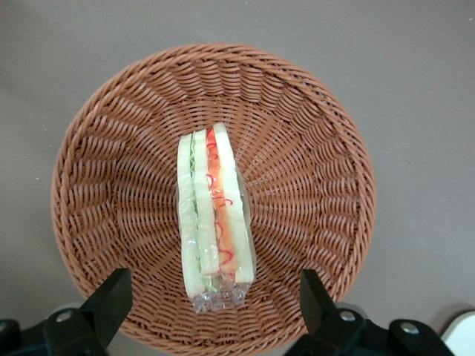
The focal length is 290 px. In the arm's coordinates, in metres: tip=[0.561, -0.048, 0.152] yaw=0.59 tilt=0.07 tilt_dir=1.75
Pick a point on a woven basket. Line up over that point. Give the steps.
Woven basket: at (302, 159)
Going straight down, the gripper lands at: (220, 254)
Error right in the image ≈ 0.082 m
Error up in the image ≈ 0.062 m
Image right, in the arm's axes = (cos(yaw), sin(yaw)) = (cos(0.59), sin(0.59)) = (0.831, 0.556)
Image up, in the arm's axes = (-sin(yaw), cos(yaw)) = (-0.556, 0.831)
Move = error right × image right + error up × image up = 0.082 × (0.831, 0.556) + 0.062 × (-0.556, 0.831) = (0.034, 0.097) m
Goal = tip + move = (0.561, -0.048) + (0.034, 0.097) = (0.595, 0.049) m
Length of the move = √(0.034² + 0.097²) = 0.103 m
Lined up before the move (within 0.02 m)? 0.103 ≥ 0.02, so no
